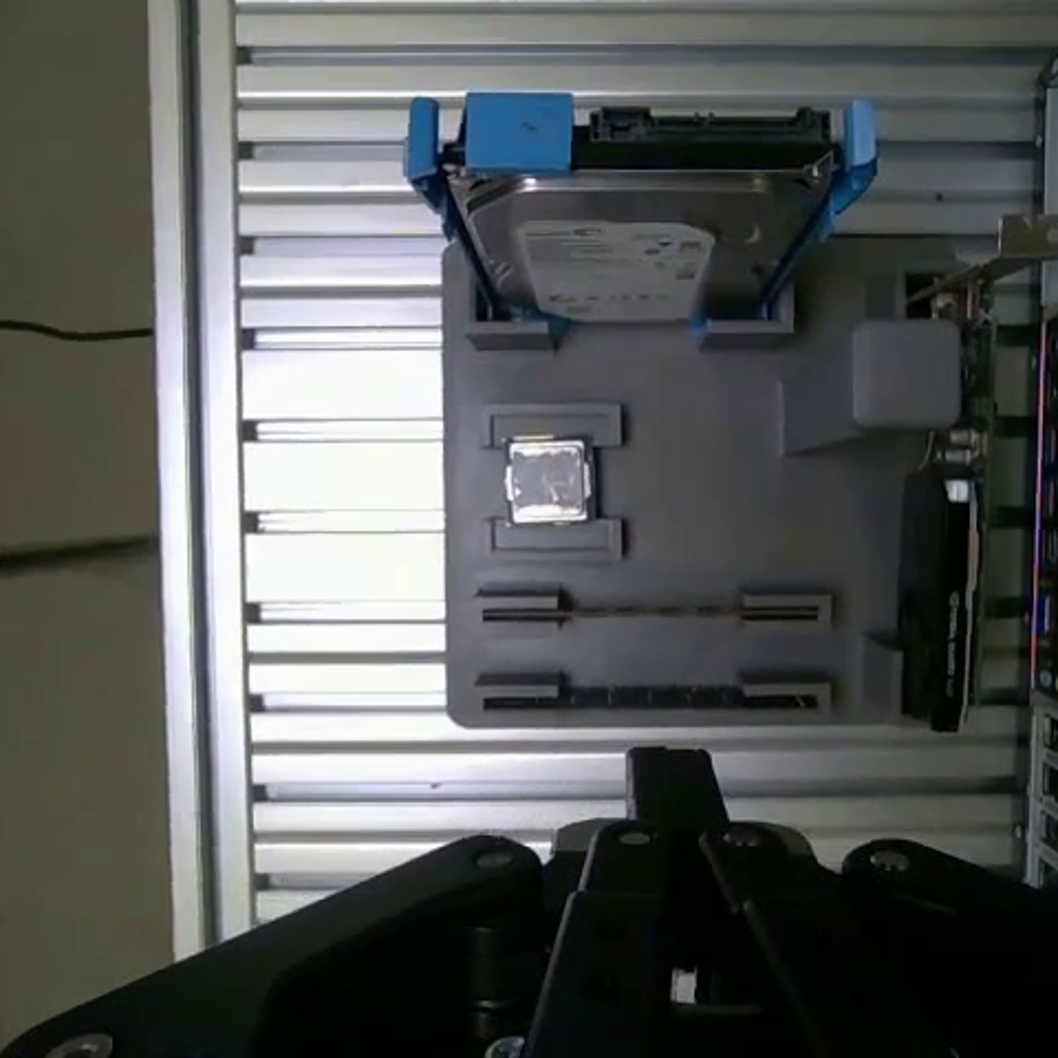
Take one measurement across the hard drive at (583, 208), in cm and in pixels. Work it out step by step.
Real size ≈ 11.2 cm
Opposite edges: (434, 205), (839, 215)
Apparent size = √((839 - 434)² + (215 - 205)²) = 405 px
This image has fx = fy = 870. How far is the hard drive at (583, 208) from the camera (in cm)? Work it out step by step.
Depth = focal length × real size / apparent size = 870 × 11.2 / 405 = 24.1 cm
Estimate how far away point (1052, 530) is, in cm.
35.3
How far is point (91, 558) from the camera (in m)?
0.615
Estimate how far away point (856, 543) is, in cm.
36.8
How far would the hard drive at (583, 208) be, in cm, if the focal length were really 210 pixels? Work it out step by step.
Depth = focal length × real size / apparent size = 210 × 11.2 / 405 = 5.8 cm
